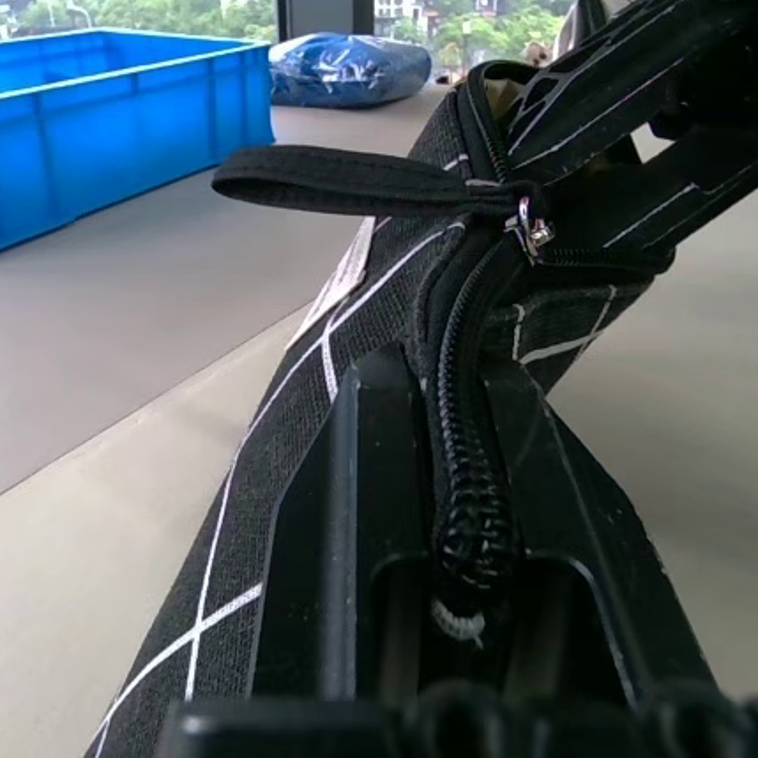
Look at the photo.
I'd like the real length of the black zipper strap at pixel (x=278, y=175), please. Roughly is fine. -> 47 mm.
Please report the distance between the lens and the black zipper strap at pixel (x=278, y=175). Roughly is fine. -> 109 mm.
